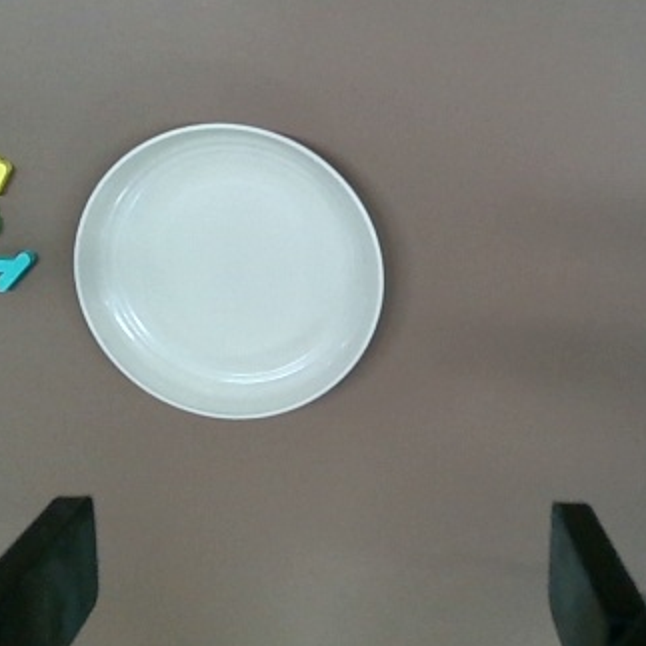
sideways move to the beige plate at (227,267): 9cm to the left.
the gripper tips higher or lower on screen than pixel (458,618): Higher.
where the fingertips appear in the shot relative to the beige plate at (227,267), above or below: Below.
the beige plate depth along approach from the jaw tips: 35cm.
